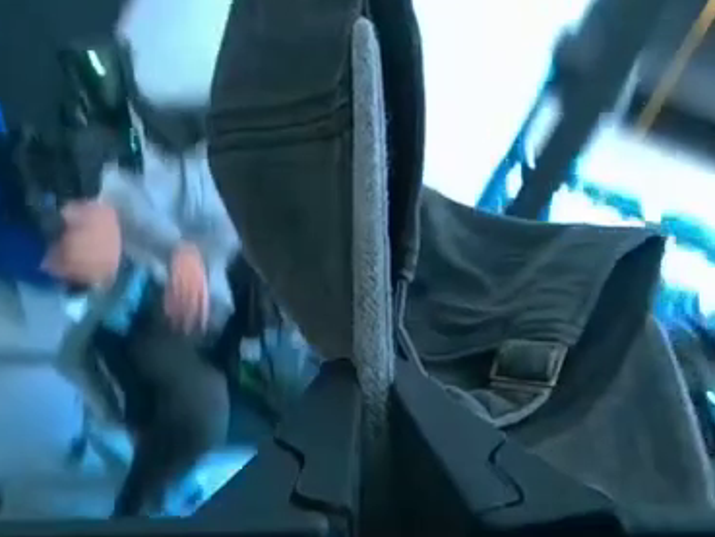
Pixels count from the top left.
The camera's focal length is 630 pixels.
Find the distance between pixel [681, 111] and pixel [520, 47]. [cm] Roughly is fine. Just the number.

84

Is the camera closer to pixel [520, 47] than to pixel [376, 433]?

no

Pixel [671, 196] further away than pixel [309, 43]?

yes

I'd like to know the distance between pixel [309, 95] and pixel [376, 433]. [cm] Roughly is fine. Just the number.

7

